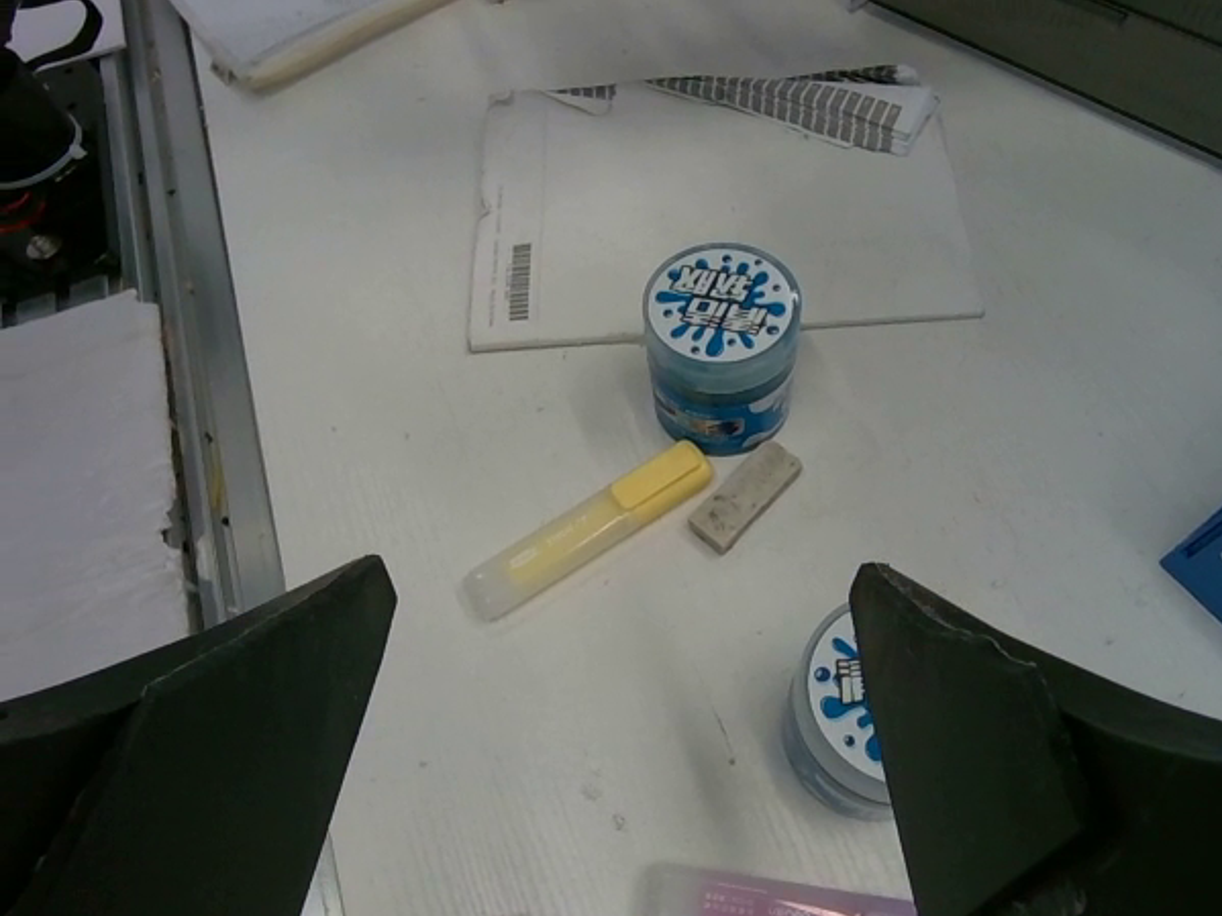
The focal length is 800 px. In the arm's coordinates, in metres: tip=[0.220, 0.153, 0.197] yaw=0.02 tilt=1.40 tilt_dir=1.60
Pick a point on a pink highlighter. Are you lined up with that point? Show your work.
Pink highlighter: at (786, 910)
Spot straight below the gripper: (659, 765)
Offset right in the image ≈ 0.045 m
Offset up in the image ≈ -0.050 m
Image right, in the arm's axes = (cos(yaw), sin(yaw)) = (cos(0.02), sin(0.02)) = (1.000, 0.020)
Image up, in the arm's axes = (-sin(yaw), cos(yaw)) = (-0.020, 1.000)
Move = offset right × image right + offset up × image up = 0.045 × (1.000, 0.020) + (-0.050) × (-0.020, 1.000) = (0.046, -0.049) m
Goal = tip + move = (0.220, 0.153) + (0.046, -0.049) = (0.266, 0.104) m
Length of the move = √(0.046² + (-0.049)²) = 0.067 m
Lined up (within 0.02 m)? 0.067 ≥ 0.02, so no
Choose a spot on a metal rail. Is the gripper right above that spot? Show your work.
Metal rail: at (194, 400)
Spot straight below the gripper: (659, 765)
Offset right in the image ≈ -0.243 m
Offset up in the image ≈ 0.182 m
Image right, in the arm's axes = (cos(yaw), sin(yaw)) = (cos(0.02), sin(0.02)) = (1.000, 0.020)
Image up, in the arm's axes = (-sin(yaw), cos(yaw)) = (-0.020, 1.000)
Move = offset right × image right + offset up × image up = -0.243 × (1.000, 0.020) + 0.182 × (-0.020, 1.000) = (-0.247, 0.177) m
Goal = tip + move = (0.220, 0.153) + (-0.247, 0.177) = (-0.027, 0.330) m
Length of the move = √((-0.247)² + 0.177²) = 0.304 m
Lined up (within 0.02 m)? 0.304 ≥ 0.02, so no
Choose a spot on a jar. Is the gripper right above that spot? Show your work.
Jar: at (837, 706)
Spot straight below the gripper: (659, 765)
Offset right in the image ≈ 0.057 m
Offset up in the image ≈ 0.005 m
Image right, in the arm's axes = (cos(yaw), sin(yaw)) = (cos(0.02), sin(0.02)) = (1.000, 0.020)
Image up, in the arm's axes = (-sin(yaw), cos(yaw)) = (-0.020, 1.000)
Move = offset right × image right + offset up × image up = 0.057 × (1.000, 0.020) + 0.005 × (-0.020, 1.000) = (0.057, 0.006) m
Goal = tip + move = (0.220, 0.153) + (0.057, 0.006) = (0.277, 0.159) m
Length of the move = √(0.057² + 0.006²) = 0.057 m
Lined up (within 0.02 m)? 0.057 ≥ 0.02, so no
